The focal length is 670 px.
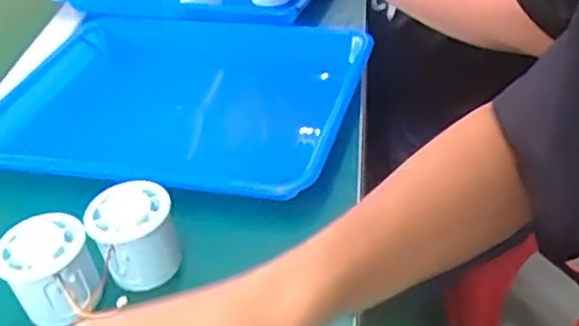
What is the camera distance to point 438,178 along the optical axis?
0.383 m

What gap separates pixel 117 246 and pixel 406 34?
416 mm

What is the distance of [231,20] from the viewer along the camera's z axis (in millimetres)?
752

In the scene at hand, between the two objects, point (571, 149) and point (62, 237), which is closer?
point (571, 149)

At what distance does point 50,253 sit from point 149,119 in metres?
0.388

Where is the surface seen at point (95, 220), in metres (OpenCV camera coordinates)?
(-0.130, 0.038, 0.461)

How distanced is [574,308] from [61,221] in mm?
1405

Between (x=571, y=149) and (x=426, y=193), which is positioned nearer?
(x=571, y=149)

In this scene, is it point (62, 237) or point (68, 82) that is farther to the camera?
point (68, 82)

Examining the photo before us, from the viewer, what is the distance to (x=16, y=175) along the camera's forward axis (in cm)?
61.1

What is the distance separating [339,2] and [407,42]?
109mm

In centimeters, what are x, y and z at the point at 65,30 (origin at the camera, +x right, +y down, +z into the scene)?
(-29.4, -17.4, 89.9)

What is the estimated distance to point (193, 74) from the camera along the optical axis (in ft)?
2.599

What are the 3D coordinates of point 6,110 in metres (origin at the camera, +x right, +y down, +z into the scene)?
(-0.280, -0.052, 0.683)

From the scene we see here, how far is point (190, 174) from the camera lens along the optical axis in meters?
0.857

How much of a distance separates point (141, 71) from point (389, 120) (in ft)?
0.948

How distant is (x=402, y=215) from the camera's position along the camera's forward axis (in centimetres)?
36.1

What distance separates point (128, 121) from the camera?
2.622ft

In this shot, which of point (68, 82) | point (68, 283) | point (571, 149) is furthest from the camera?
point (68, 82)

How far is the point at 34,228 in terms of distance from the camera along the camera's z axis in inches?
17.97

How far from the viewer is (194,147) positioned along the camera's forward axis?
0.843 meters

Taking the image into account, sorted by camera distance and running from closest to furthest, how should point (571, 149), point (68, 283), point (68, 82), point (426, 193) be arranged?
point (571, 149) < point (426, 193) < point (68, 283) < point (68, 82)

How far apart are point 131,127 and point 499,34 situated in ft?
1.421
